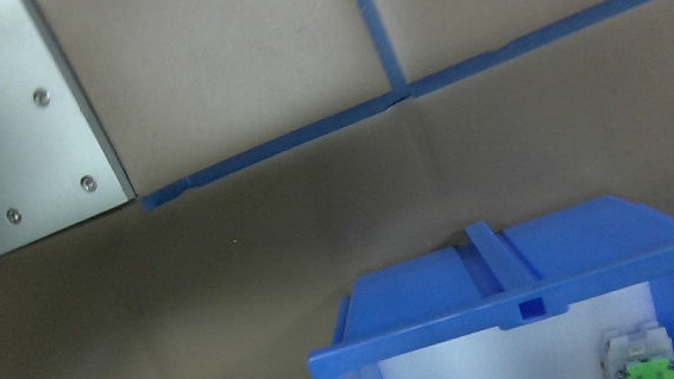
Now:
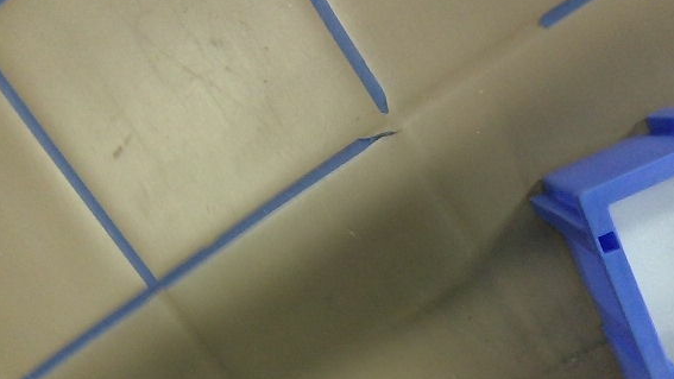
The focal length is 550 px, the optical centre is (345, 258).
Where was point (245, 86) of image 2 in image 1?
out of view
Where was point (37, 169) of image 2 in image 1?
out of view
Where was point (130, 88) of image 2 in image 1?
out of view
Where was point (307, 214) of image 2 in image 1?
[625, 40]
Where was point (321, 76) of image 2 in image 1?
out of view
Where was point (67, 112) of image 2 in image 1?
out of view
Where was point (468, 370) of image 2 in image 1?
out of view
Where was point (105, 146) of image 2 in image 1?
out of view
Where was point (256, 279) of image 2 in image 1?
[532, 119]
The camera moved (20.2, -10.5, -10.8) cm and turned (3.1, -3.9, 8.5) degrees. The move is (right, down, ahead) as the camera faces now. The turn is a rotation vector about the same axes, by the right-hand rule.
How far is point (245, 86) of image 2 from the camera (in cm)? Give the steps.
Same point in image 1: out of view, so can't triangulate
Depth ≈ 41.7 cm
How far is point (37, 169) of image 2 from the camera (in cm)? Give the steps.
Same point in image 1: out of view, so can't triangulate
Depth ≈ 44.6 cm
